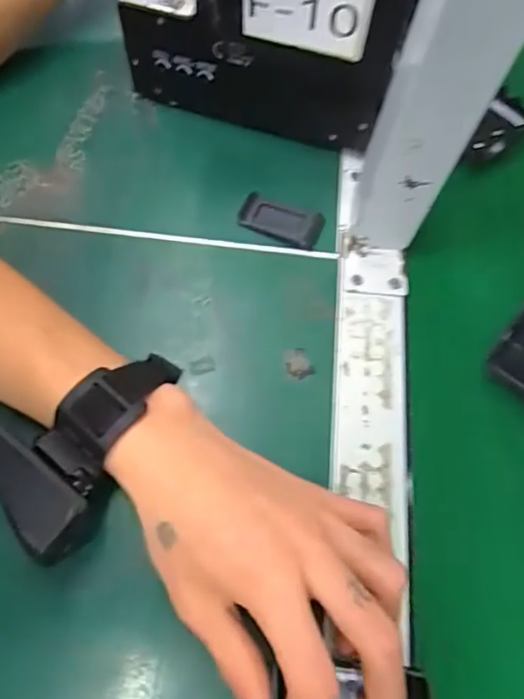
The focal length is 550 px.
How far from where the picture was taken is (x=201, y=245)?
0.365 m

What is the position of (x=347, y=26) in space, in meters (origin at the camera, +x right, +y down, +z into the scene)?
(0.050, -0.187, 0.304)

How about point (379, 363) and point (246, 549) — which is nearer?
point (246, 549)

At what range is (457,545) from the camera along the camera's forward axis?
0.481 metres

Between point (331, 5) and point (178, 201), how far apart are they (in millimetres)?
153

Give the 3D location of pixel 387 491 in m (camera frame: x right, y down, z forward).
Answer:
(0.069, 0.078, 0.317)

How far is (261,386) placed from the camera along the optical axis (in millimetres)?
332

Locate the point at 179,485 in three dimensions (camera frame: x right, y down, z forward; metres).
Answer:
(-0.039, 0.063, 0.262)

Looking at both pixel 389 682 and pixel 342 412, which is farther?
pixel 342 412

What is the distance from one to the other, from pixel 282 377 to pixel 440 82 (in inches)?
7.06

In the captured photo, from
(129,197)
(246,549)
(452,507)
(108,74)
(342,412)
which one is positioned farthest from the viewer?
(452,507)

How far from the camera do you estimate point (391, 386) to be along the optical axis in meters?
0.337

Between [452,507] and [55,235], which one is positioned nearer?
[55,235]

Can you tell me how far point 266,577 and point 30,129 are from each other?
0.349 metres

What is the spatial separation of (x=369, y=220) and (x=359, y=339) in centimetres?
7.5

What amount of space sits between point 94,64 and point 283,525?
0.378m

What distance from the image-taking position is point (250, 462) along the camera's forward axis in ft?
0.925

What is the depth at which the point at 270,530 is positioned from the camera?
24.9 cm

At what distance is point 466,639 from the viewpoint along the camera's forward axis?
0.470m

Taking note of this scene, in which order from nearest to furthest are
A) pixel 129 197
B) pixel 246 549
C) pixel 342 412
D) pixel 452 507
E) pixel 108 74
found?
pixel 246 549 < pixel 342 412 < pixel 129 197 < pixel 108 74 < pixel 452 507

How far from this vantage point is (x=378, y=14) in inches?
11.50

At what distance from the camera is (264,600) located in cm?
23.6

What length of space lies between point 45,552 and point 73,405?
2.62 inches
